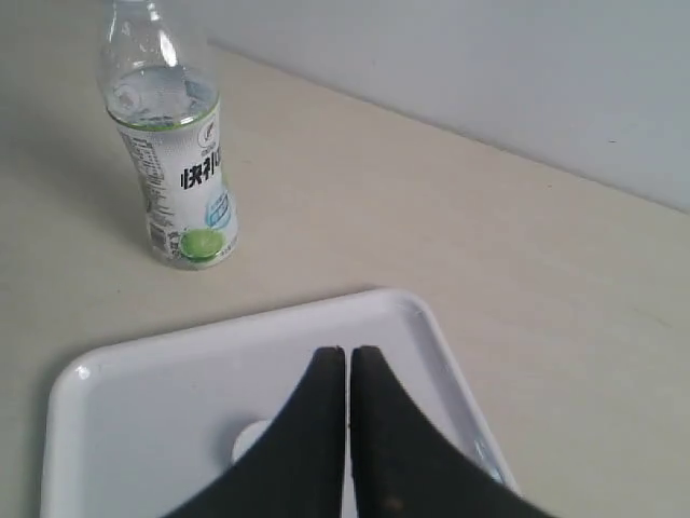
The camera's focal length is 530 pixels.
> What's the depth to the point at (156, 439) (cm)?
33.4 cm
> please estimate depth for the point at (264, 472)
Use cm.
7.1 cm
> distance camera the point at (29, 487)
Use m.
0.314 m
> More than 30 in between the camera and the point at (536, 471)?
no
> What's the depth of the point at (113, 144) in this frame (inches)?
20.9 in
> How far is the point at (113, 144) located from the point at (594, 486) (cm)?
49.6 cm
